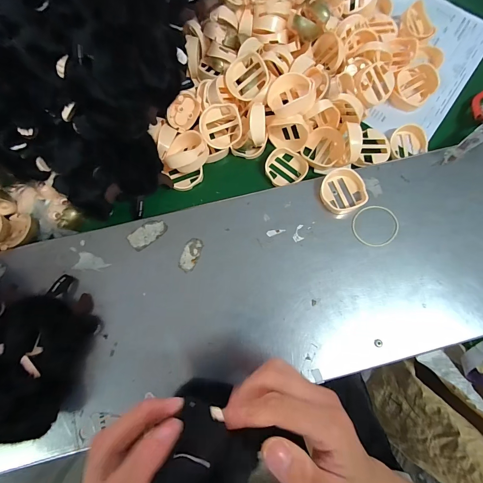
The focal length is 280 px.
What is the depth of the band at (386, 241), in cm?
36.1
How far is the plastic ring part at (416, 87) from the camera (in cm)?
43.2
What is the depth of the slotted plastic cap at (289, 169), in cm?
40.0
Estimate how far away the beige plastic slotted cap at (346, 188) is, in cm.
36.4
